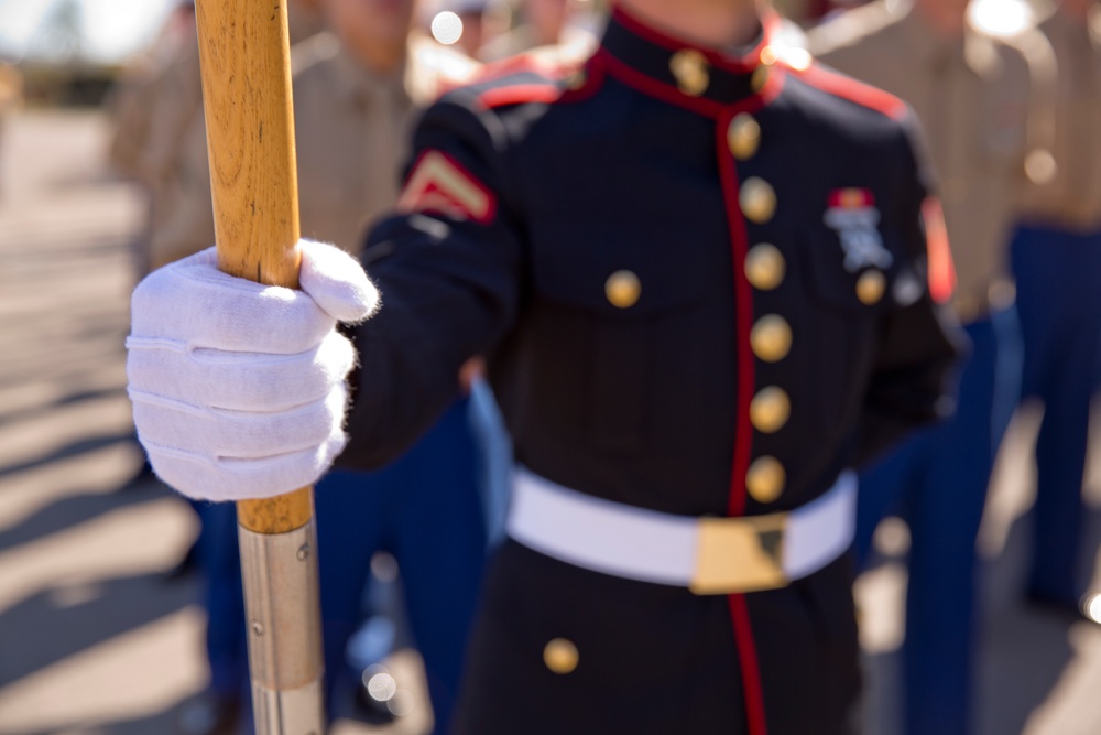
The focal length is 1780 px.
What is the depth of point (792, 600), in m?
1.255
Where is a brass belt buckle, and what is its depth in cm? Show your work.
Pixel: (740, 554)
Endpoints: (688, 584), (783, 536)
Size in the image = √((783 − 688)² + (584 − 536)²) = 106 px
Real size ≈ 7.4 cm
Depth = focal length × real size / size in the image = 1780 × 7.4 / 106 = 124.3 cm
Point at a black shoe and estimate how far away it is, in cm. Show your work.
Pixel: (1059, 605)
Endpoints: (1025, 597), (1097, 620)
Size in the image = √((1097 − 1025)² + (620 − 597)²) = 76 px
Real size ≈ 11.0 cm
Depth = focal length × real size / size in the image = 1780 × 11.0 / 76 = 257.6 cm
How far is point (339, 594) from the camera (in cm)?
183.5
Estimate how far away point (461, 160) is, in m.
1.189
